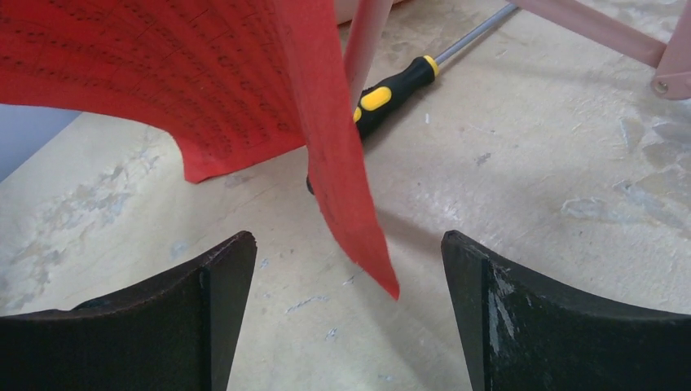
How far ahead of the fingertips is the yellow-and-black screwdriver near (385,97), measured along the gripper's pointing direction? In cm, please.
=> 12.6 cm.
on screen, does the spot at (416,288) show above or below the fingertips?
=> Below.
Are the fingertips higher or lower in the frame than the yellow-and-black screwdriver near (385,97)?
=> Lower.
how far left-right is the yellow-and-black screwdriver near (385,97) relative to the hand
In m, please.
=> Right: 0.024 m.
